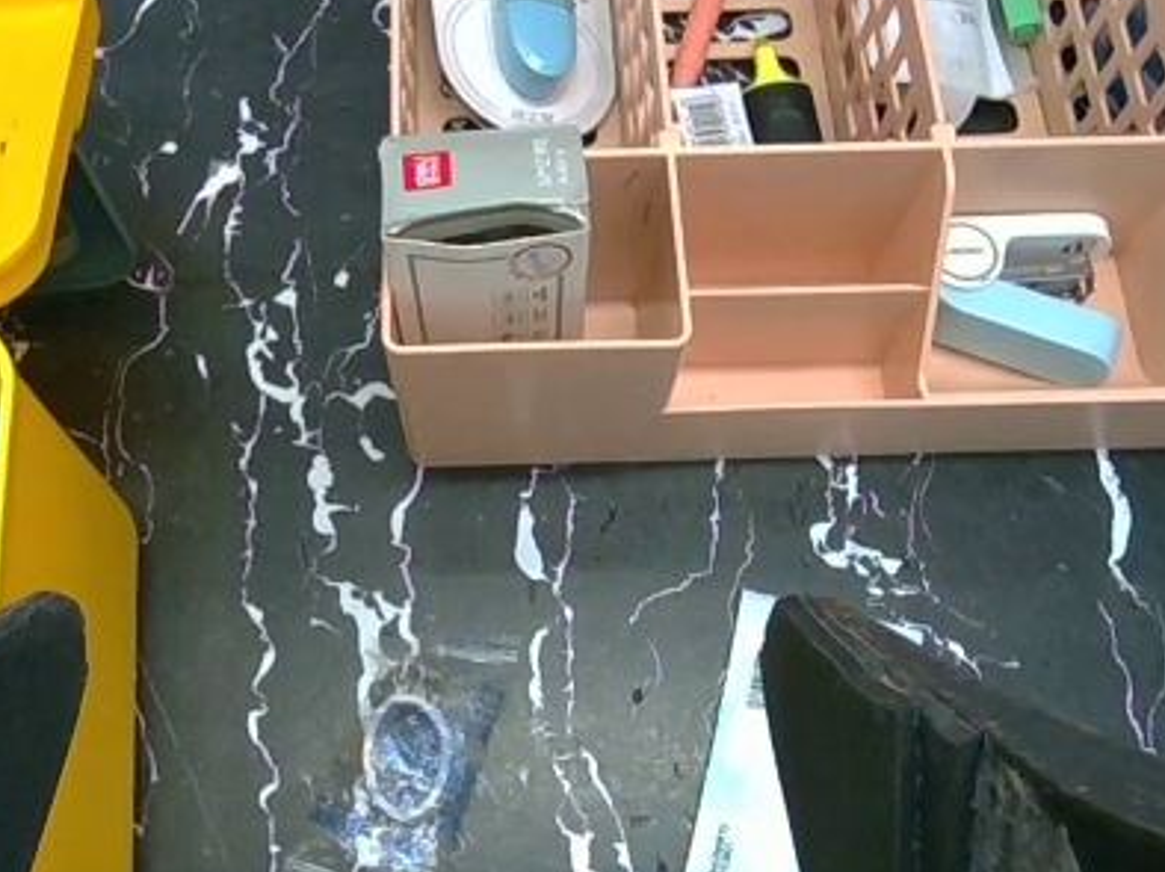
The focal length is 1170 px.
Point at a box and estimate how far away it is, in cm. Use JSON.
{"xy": [486, 208], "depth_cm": 29.6}
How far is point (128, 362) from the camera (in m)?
0.42
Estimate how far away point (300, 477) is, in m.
0.40
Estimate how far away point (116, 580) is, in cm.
35.6
